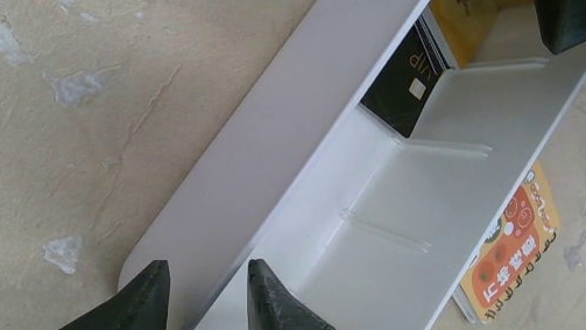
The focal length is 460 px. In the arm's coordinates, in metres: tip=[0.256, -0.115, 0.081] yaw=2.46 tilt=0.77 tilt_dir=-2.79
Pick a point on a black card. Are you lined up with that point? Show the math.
Black card: pixel (402, 90)
Going straight down, the gripper lands at: (207, 269)
Gap right in the picture ≈ 0.142 m
Gap up in the picture ≈ 0.061 m
Picture right, in the arm's axes = (cos(yaw), sin(yaw)) = (cos(2.46), sin(2.46)) = (-0.777, 0.630)
Picture up, in the arm's axes = (-sin(yaw), cos(yaw)) = (-0.630, -0.777)
Move = gap right * picture right + gap up * picture up = 0.142 * (-0.777, 0.630) + 0.061 * (-0.630, -0.777) = (-0.149, 0.042) m
Goal = tip + move = (0.256, -0.115) + (-0.149, 0.042) = (0.107, -0.073) m
Length of the move = sqrt((-0.149)^2 + 0.042^2) = 0.155 m
Lined up (within 0.02 m)? 0.155 >= 0.02, so no
